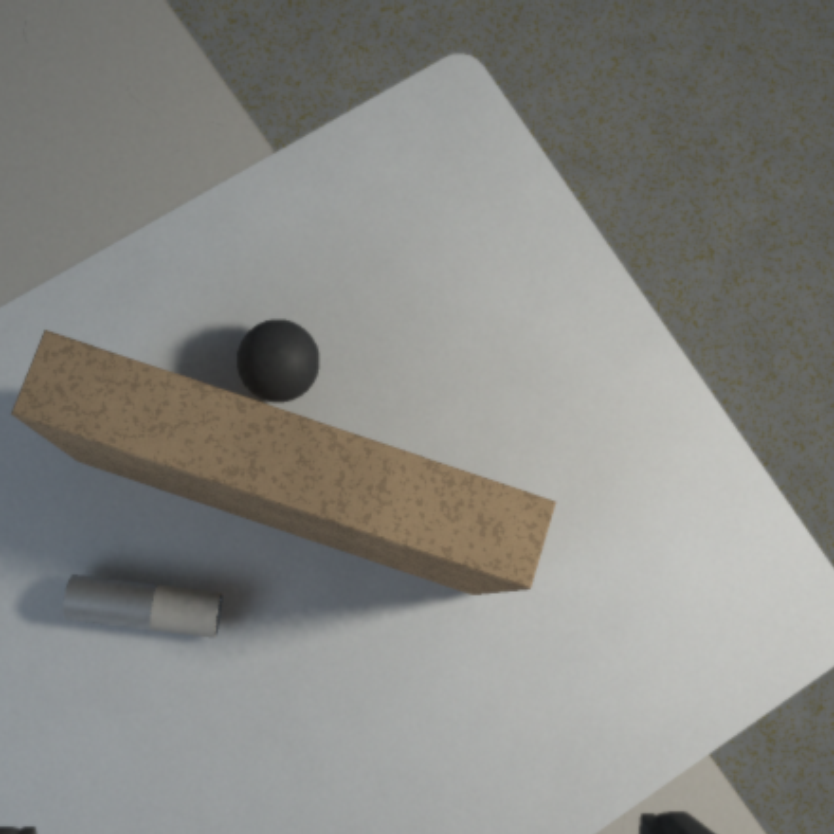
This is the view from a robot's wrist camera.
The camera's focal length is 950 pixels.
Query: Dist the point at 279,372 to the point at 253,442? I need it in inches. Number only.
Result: 3.5
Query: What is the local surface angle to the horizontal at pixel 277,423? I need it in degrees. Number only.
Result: 0
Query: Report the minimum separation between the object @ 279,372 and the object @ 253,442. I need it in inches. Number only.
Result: 0.8
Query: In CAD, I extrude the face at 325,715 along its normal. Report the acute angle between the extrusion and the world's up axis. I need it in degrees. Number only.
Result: 0
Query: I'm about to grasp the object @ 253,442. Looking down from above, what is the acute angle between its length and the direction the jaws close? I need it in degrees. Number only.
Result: 20
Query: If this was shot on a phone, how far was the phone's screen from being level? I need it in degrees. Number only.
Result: 14
